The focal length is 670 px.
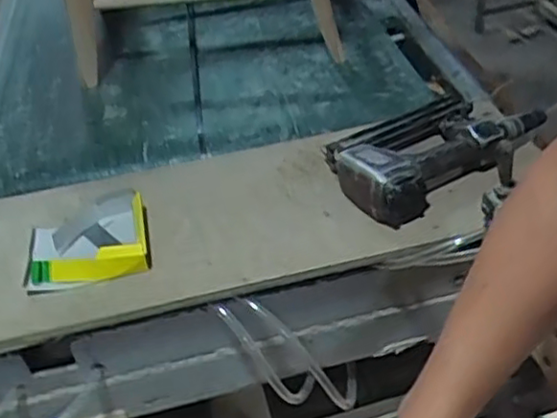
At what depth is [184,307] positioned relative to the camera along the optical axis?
70.6cm

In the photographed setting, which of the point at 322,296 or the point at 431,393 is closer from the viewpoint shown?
the point at 431,393

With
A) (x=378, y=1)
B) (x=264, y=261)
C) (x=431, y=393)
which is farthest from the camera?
(x=378, y=1)

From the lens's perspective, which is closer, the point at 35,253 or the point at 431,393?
the point at 431,393

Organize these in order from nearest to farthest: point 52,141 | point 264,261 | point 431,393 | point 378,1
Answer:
point 431,393
point 264,261
point 52,141
point 378,1

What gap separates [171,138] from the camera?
3.711 ft

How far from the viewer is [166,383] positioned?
30.65 inches

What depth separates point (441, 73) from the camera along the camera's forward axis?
130.3 cm

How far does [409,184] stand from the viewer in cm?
72.5

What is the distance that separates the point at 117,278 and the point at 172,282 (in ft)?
0.21

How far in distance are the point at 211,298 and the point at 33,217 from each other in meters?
0.28

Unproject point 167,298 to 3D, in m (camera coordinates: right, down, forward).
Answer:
(-0.114, 0.092, 0.693)

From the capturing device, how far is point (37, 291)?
28.31 inches

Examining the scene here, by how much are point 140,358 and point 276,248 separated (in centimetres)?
19.3

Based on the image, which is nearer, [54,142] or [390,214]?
[390,214]

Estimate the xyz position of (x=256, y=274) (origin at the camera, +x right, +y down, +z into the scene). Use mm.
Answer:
(-23, 70, 711)

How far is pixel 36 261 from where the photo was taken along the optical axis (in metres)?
0.72

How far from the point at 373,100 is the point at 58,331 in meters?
0.68

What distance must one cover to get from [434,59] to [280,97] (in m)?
0.36

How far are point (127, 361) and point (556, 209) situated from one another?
492 millimetres

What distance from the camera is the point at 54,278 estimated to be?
0.72 metres

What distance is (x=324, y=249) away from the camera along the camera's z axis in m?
0.74

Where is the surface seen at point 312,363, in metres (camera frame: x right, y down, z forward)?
(0.041, 0.189, 0.816)
